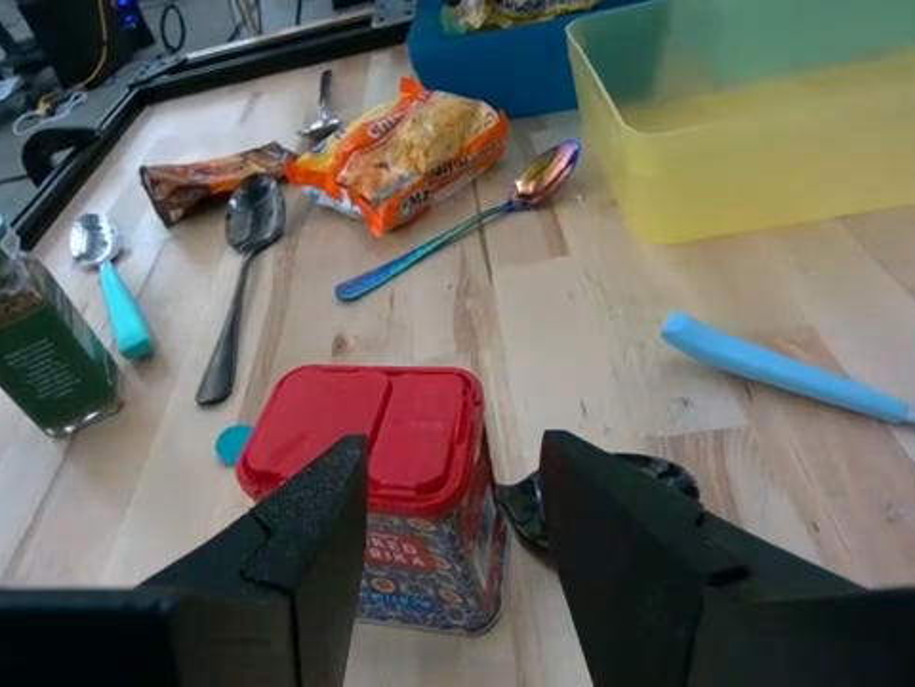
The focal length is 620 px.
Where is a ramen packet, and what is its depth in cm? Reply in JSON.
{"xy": [424, 142], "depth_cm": 38.4}
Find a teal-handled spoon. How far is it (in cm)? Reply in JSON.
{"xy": [551, 168], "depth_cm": 37.1}
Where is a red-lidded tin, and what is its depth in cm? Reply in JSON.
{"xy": [437, 531], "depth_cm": 15.8}
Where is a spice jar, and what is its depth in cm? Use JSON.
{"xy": [14, 321], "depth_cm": 27.7}
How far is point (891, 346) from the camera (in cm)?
24.5
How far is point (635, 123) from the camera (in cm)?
42.9
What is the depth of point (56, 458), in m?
0.309
